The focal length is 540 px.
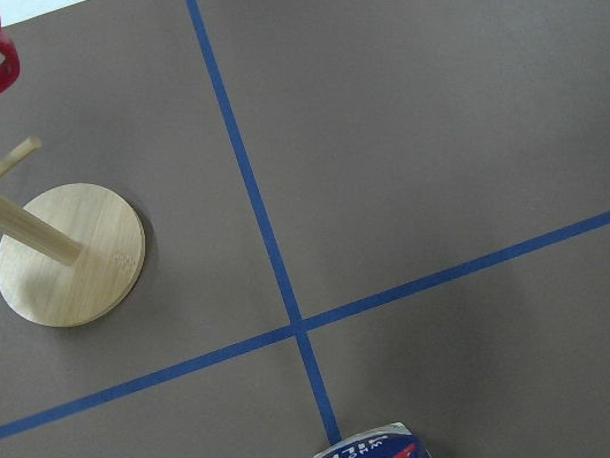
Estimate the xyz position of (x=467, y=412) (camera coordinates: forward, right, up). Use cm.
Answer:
(40.3, 12.5, -14.1)

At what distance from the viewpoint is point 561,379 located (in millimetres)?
404

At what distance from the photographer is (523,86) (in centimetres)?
48.9

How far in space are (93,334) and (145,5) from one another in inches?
13.13

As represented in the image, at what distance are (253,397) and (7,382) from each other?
0.203 metres

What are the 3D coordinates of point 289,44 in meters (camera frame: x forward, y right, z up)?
(0.527, -0.015, 0.180)

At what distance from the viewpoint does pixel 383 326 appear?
430mm

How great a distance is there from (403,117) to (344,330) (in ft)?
0.663

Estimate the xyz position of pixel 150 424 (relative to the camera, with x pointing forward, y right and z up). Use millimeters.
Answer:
(422, -121, -153)

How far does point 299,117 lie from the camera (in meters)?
0.499

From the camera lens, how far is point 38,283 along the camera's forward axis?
1.499 feet

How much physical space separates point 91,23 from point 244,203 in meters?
0.259

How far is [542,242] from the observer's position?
0.440 m

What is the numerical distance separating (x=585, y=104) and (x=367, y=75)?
200mm

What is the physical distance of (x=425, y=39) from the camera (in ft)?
1.691

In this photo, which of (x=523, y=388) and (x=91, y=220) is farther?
(x=91, y=220)

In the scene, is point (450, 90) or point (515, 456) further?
point (450, 90)

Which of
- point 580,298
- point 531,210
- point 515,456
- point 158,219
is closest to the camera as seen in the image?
point 515,456

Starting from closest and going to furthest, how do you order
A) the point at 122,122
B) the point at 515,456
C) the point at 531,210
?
the point at 515,456, the point at 531,210, the point at 122,122

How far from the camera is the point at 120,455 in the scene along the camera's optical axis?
417 mm

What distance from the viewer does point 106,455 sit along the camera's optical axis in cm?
41.7

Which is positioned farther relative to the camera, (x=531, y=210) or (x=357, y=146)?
(x=357, y=146)

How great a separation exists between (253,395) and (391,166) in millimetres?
227
